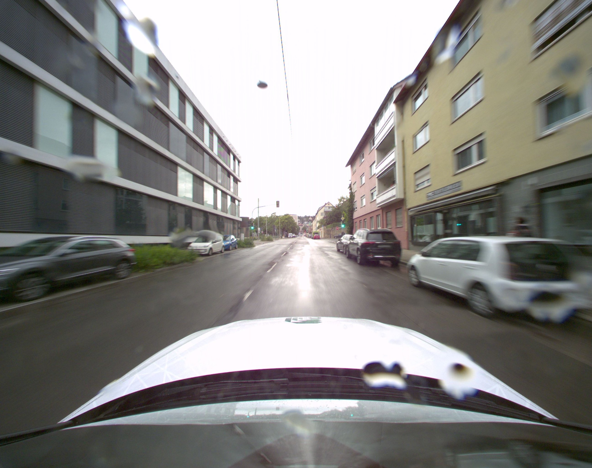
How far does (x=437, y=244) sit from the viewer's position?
5661 millimetres

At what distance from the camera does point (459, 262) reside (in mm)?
4650

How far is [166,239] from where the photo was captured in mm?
18378

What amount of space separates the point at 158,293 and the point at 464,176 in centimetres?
1332

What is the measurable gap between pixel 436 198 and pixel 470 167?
2828mm

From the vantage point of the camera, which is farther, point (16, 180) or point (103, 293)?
point (16, 180)

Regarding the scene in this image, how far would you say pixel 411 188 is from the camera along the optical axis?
15867 millimetres

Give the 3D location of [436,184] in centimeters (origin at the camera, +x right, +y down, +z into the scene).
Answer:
(793, -276, 1288)

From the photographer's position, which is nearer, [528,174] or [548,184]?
[548,184]

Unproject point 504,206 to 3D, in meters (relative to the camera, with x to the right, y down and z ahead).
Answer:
(7.96, -1.01, 8.64)

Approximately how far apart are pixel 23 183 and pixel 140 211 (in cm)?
658

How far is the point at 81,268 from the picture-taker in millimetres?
6617

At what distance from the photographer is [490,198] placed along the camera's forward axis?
8.98 m

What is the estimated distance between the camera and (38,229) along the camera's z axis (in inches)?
383

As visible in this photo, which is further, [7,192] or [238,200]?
[238,200]

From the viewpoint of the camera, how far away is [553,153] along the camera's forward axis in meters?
6.87

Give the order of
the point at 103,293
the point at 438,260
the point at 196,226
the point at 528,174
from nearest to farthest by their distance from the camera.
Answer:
1. the point at 438,260
2. the point at 103,293
3. the point at 528,174
4. the point at 196,226

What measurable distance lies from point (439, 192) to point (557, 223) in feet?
18.5

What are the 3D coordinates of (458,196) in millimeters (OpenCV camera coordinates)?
(7719, -1729, 10770)

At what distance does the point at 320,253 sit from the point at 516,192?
10.8 m

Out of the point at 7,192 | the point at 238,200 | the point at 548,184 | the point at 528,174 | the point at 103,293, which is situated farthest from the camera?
the point at 238,200

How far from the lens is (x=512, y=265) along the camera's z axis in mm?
3763

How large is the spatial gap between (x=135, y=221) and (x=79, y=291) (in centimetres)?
1055
